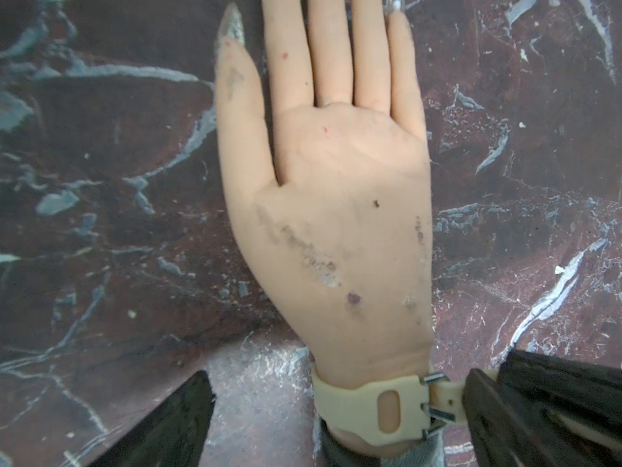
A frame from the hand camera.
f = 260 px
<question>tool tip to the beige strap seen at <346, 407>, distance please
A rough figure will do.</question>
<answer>1cm.</answer>
